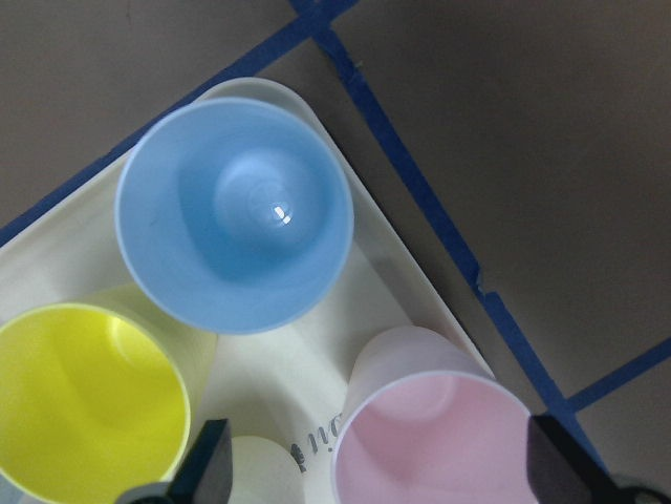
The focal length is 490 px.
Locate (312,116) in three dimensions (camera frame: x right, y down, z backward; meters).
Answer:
(-0.012, -0.064, -0.226)

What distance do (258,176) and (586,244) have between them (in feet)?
0.550

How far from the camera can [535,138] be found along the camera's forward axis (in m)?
0.237

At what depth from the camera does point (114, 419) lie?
220 mm

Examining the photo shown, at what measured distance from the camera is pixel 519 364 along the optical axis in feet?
0.843

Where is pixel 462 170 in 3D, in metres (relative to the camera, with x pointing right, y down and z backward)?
(0.061, -0.041, -0.239)

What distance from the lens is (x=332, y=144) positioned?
230 millimetres

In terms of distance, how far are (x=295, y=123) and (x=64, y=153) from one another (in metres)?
0.145

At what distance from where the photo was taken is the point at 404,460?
234 mm

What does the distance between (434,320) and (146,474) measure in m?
0.147

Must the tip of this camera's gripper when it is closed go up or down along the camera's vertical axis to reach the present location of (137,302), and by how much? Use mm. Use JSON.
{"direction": "up", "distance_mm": 40}

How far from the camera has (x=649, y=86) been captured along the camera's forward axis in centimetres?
23.3

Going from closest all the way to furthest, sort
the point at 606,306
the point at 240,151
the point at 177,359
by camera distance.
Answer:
the point at 177,359, the point at 240,151, the point at 606,306

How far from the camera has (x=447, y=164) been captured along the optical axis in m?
0.239

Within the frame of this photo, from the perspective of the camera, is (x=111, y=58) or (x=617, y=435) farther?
(x=617, y=435)

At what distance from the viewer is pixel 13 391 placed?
0.186 metres

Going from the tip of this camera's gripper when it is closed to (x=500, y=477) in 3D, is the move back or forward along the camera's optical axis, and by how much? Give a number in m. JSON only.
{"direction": "forward", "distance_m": 0.032}

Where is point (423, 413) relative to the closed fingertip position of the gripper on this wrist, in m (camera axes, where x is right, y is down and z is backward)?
(0.032, 0.027, -0.098)

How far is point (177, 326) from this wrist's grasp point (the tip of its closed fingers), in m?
0.083

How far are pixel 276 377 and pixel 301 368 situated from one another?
0.56 inches

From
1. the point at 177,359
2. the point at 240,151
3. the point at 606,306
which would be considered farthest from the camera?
the point at 606,306

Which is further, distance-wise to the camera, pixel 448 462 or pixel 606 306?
pixel 606 306

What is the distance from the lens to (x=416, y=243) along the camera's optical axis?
0.804 ft

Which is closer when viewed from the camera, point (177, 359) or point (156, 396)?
point (177, 359)

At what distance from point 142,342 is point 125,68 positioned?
0.439ft

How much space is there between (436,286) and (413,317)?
0.79 inches

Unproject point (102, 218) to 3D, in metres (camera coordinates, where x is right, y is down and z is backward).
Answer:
(-0.116, -0.017, -0.239)
